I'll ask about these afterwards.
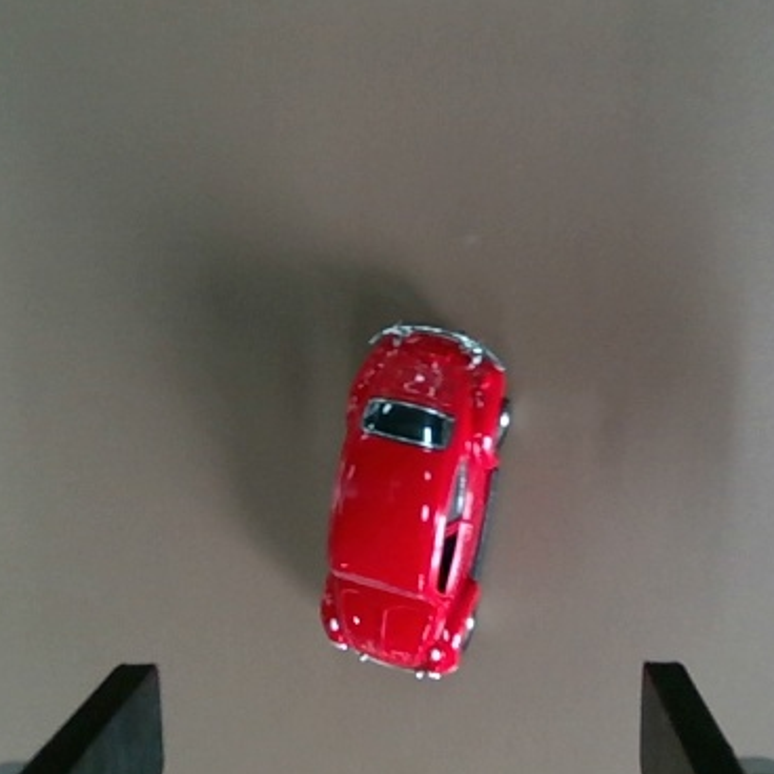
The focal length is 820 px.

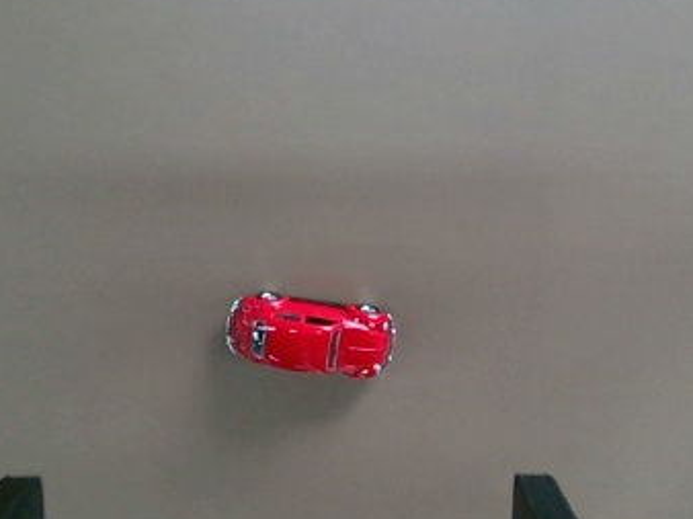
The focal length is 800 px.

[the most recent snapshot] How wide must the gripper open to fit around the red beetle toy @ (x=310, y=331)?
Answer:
4.8cm
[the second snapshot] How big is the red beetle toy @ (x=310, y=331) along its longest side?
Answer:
11.2cm
